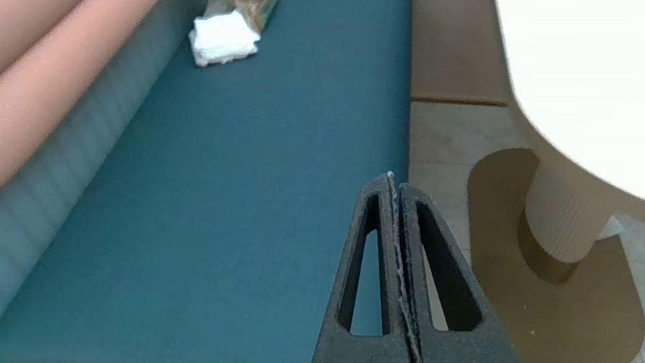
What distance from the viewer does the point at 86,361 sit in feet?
2.00

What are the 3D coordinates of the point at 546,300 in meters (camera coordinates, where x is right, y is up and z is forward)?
(0.542, -0.286, 1.094)

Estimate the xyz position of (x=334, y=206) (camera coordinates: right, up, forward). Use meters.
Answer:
(0.021, -0.040, 0.746)

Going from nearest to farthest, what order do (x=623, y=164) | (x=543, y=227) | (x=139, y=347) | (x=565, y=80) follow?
1. (x=623, y=164)
2. (x=565, y=80)
3. (x=139, y=347)
4. (x=543, y=227)

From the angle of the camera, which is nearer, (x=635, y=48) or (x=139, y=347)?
(x=635, y=48)

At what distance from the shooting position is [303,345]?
0.59 metres

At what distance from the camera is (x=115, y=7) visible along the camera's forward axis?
79.1cm

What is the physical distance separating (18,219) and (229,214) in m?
0.29

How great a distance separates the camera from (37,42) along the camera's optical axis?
657mm

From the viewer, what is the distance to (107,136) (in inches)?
34.59

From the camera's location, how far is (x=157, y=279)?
0.67 metres

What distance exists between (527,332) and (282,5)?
1012 millimetres

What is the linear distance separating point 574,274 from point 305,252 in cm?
80.9

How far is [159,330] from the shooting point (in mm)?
617

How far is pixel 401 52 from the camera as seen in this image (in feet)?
3.57

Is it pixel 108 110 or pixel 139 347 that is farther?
pixel 108 110

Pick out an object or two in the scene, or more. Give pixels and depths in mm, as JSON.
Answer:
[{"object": "teal bench seat", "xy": [231, 198], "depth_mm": 770}]

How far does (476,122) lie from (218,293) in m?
1.24
